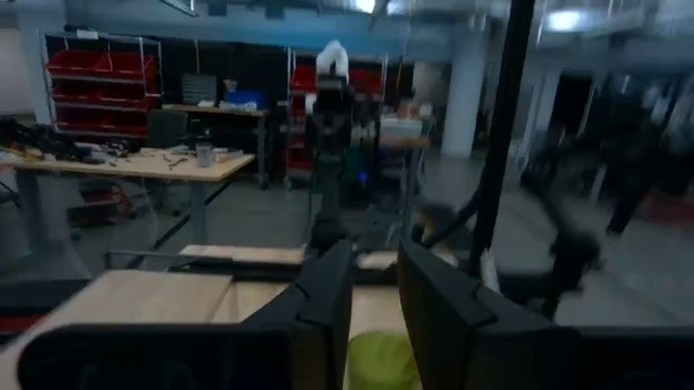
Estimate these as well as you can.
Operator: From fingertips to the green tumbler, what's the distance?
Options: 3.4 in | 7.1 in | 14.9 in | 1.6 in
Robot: 14.9 in
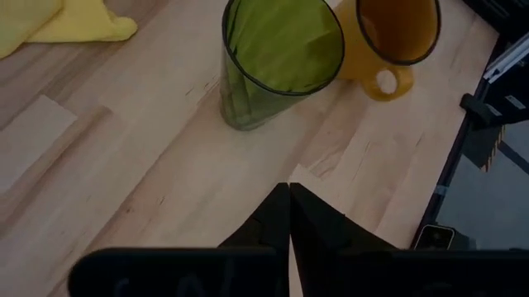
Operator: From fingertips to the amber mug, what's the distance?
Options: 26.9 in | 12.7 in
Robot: 12.7 in
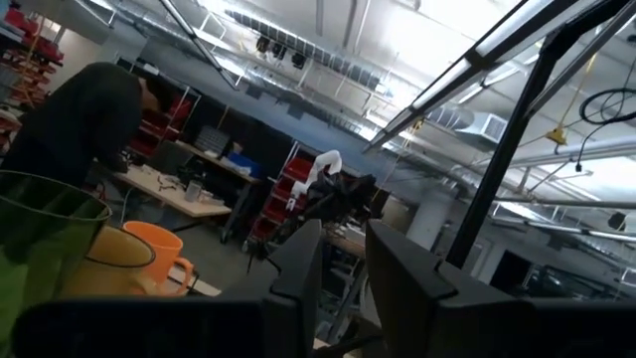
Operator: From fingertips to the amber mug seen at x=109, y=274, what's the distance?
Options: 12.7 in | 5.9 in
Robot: 12.7 in
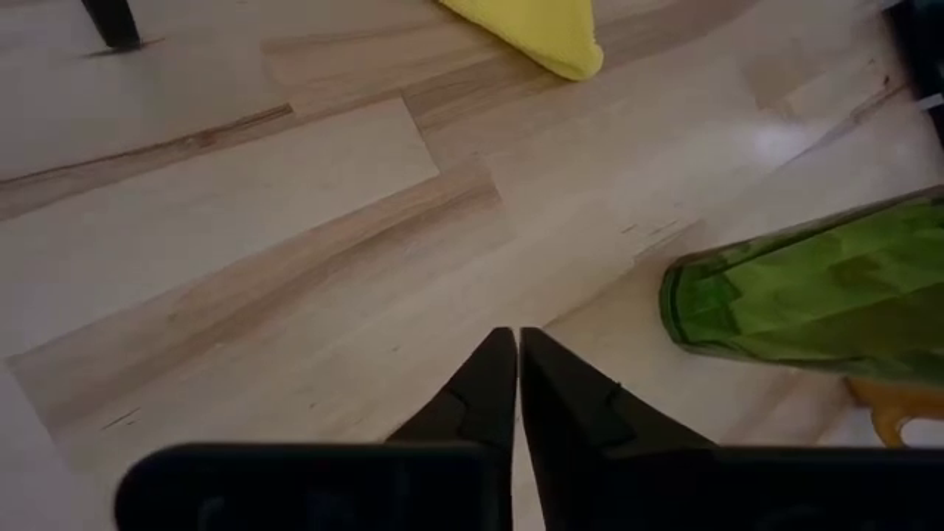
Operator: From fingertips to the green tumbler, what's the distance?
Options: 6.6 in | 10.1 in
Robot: 6.6 in
